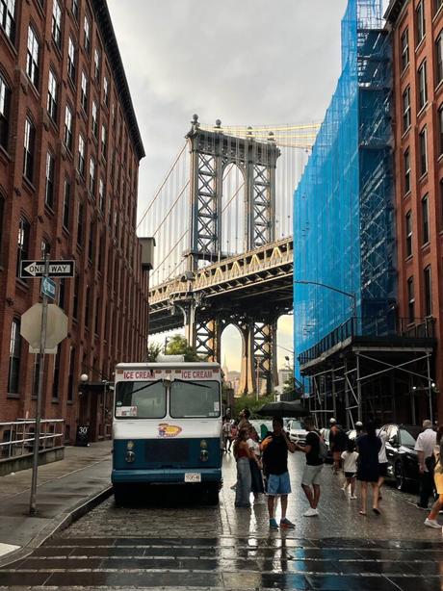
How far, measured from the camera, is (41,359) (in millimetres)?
11742

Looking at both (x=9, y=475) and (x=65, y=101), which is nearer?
(x=9, y=475)

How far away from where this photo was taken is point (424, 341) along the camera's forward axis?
101ft

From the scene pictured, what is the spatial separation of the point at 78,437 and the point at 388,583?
25839 millimetres

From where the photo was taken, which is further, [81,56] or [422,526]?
[81,56]

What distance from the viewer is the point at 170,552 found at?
8.97 metres

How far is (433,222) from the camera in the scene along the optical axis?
32125mm

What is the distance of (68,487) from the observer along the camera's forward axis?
50.0ft

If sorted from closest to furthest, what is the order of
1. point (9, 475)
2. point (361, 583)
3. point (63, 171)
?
point (361, 583), point (9, 475), point (63, 171)

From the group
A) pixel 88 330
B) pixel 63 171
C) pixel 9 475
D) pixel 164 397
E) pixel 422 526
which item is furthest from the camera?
pixel 88 330

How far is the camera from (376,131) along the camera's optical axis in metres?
39.9

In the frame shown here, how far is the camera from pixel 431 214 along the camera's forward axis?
1280 inches

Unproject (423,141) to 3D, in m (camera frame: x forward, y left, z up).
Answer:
(35.09, -9.98, 7.60)

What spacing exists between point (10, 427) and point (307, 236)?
39.0 m

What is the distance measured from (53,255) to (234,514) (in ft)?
57.4

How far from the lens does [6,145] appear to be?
22.2 m

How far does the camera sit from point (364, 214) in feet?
128

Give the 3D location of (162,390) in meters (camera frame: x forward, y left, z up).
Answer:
(14.07, 1.17, -1.88)

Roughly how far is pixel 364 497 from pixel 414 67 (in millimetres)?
28781

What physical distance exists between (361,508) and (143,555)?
6.08m

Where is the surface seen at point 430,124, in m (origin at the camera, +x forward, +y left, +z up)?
(33.16, -9.79, 7.99)

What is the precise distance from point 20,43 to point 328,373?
26.4 metres

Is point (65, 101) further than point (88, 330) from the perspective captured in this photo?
No
